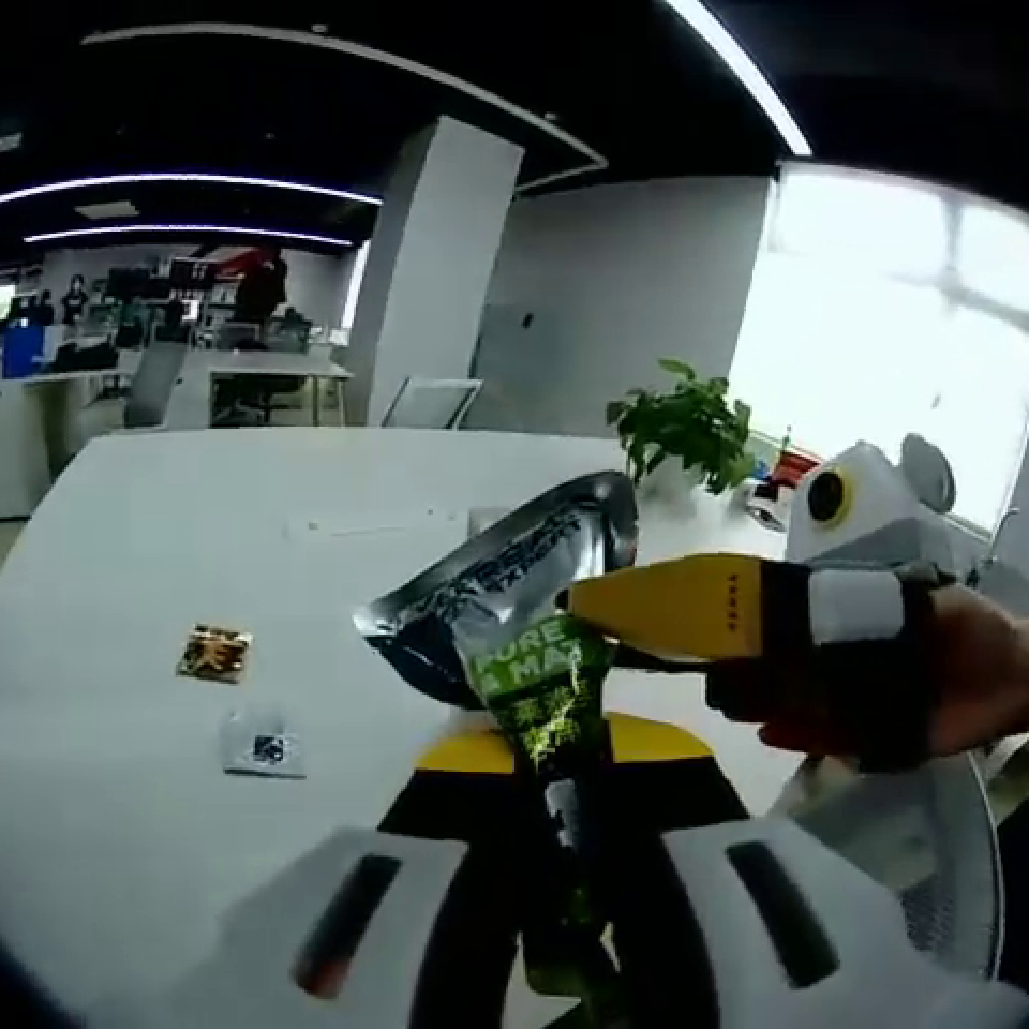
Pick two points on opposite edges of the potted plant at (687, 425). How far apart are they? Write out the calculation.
Physical span: about 35.9 cm
Edges: (606, 414), (747, 433)
Span in the image = sqrt((747 - 606)^2 + (433 - 414)^2) = 142 px
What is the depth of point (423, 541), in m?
0.603
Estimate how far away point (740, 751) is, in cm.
34.7
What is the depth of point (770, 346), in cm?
229.5
